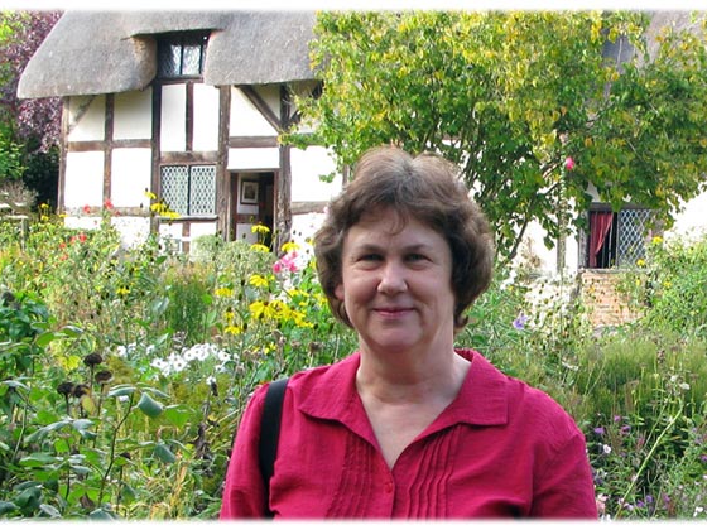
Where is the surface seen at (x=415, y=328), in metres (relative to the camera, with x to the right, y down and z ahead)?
(0.12, 0.12, 2.06)

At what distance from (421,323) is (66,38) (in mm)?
16185

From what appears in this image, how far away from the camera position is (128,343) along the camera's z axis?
16.2ft

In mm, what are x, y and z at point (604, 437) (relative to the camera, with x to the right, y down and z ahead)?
(1038, 714, 4503)

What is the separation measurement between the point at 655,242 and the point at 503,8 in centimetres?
218

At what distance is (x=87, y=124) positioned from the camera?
55.0ft

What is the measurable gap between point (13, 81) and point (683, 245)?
1759 centimetres

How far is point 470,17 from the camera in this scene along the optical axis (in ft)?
27.8

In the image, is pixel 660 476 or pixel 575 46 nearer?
pixel 660 476

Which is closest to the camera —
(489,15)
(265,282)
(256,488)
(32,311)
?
(256,488)

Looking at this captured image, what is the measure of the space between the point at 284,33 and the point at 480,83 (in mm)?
6813

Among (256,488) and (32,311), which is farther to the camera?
(32,311)

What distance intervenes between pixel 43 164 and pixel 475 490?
793 inches

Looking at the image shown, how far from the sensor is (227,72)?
1505 centimetres

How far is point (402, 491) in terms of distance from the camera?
1960 millimetres

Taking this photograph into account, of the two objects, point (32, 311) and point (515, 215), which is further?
point (515, 215)

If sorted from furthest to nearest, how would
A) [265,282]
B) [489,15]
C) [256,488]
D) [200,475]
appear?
1. [489,15]
2. [265,282]
3. [200,475]
4. [256,488]

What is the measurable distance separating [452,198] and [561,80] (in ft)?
22.7

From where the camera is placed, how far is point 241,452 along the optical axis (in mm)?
2049

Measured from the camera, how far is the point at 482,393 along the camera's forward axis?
6.72 ft

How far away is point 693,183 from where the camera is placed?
30.4ft

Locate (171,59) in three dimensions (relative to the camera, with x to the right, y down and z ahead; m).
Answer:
(-2.76, -3.10, 16.38)

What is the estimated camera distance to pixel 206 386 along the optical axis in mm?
3969
